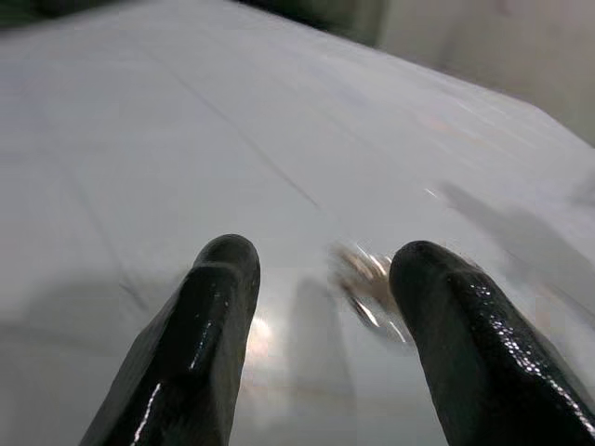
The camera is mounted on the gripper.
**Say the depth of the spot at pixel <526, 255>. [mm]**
about 248 mm

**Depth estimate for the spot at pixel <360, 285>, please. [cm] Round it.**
about 17 cm

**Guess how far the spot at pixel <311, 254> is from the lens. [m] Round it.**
about 0.18 m

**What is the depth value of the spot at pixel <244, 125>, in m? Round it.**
about 0.28 m

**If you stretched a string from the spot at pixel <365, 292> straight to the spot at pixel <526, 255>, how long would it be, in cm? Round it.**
about 14 cm

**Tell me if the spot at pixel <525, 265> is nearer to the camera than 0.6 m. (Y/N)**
Y

